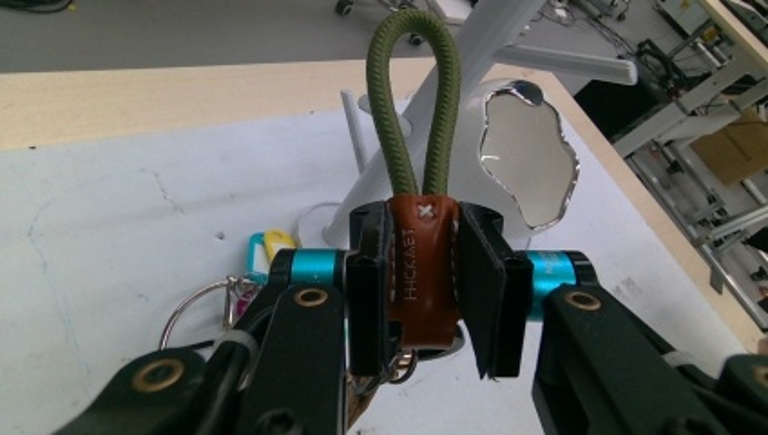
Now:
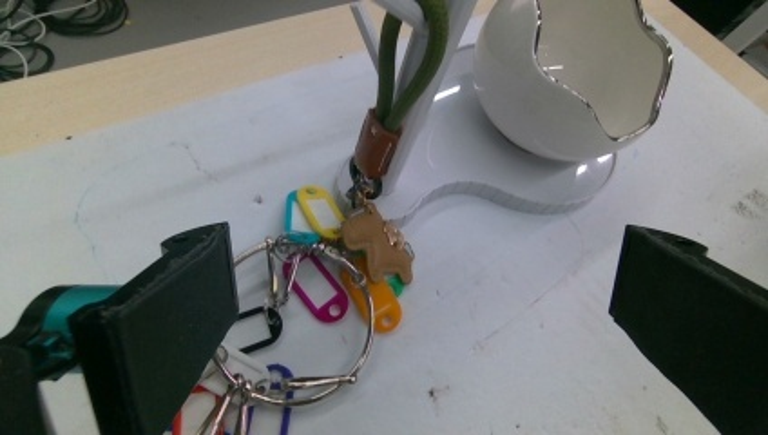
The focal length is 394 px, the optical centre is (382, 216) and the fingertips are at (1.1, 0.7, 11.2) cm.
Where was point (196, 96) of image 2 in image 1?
[168, 124]
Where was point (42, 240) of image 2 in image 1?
out of view
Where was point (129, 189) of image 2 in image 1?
[91, 209]
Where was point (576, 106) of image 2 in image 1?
[505, 197]
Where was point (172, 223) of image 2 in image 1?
[132, 249]
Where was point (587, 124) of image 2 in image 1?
[512, 213]
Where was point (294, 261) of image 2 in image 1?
[250, 299]
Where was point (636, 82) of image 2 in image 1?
[551, 183]
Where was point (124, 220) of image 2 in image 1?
[81, 239]
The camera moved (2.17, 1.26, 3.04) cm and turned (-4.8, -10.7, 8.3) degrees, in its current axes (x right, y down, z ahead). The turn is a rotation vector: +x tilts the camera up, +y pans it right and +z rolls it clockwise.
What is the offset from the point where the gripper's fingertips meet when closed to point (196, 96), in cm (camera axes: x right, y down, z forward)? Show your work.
Same point in image 1: (168, 124)
Lens distortion: small
With the camera's turn undone = (168, 124) rotated by (4.8, 10.7, -8.3) degrees = (240, 123)
Parallax in x = 240 - 196 = 44 px
Pixels from centre = 240 - 382 = -142 px
Depth = (focal length · move right - pixels from centre · move ahead) / parallax = (394 · 2.17 - (-142) · 3.04) / 44 = (854.98 - (-431.68)) / 44 = 1286.66 / 44 = 29.2 cm
Right of the camera = (x - centre x) · depth / focal length = (196 - 382) · 29.2 / 394 = -13.8 cm
Down from the camera = (y - centre y) · depth / focal length = (96 - 216) · 29.2 / 394 = -8.9 cm
Offset = (right, down, depth) - fingertips = (-13.8, -8.9, 29.2) - (1.1, 0.7, 11.2) = (-14.9, -9.6, 18.0) cm
Between the fingers? no
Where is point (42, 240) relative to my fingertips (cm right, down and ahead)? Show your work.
Same point in image 1: out of view, so can't triangulate
Estimated depth ≈ 20.8 cm
Right of the camera ≈ -18.2 cm
Down from the camera ≈ 1.3 cm
Offset = (right, down, depth) - fingertips = (-18.2, 1.3, 20.8) - (1.1, 0.7, 11.2) = (-19.3, 0.6, 9.6) cm
Between the fingers? no
